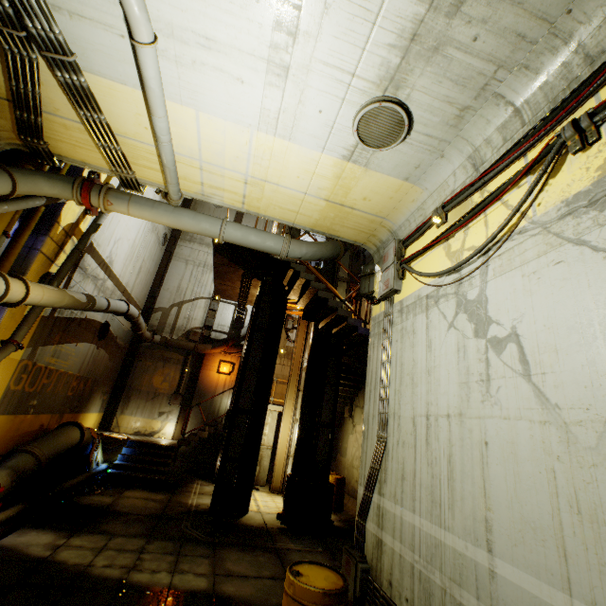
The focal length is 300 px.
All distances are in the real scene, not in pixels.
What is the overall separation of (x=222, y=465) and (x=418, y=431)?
7806mm

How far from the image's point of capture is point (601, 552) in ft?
7.00

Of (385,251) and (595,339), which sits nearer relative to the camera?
(595,339)

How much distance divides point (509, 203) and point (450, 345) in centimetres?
192

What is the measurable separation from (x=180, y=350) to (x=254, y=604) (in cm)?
1341

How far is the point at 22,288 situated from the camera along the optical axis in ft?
19.0

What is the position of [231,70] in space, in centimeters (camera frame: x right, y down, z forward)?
(-96, -313, 409)

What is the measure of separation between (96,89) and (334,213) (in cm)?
447

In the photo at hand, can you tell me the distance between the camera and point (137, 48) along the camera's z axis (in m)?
3.76

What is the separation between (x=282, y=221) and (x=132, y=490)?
10.3 metres

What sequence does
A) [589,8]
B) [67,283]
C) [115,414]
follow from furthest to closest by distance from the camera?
[115,414]
[67,283]
[589,8]

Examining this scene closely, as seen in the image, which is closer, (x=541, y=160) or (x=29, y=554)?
(x=541, y=160)

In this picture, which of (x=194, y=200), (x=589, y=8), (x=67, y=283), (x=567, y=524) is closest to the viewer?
(x=567, y=524)

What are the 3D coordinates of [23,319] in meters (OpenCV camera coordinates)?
(-6.88, 0.41, 7.45)

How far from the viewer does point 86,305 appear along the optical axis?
8305mm

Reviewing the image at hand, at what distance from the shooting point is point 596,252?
2.63 metres

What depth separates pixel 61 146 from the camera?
19.3 feet

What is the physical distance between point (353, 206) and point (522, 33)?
334cm

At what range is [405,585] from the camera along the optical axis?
3881mm

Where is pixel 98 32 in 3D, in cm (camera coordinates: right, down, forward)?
(-263, -349, 391)

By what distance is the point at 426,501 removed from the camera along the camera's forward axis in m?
3.88

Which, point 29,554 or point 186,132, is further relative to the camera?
point 29,554

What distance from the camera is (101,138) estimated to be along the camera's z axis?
5352 mm
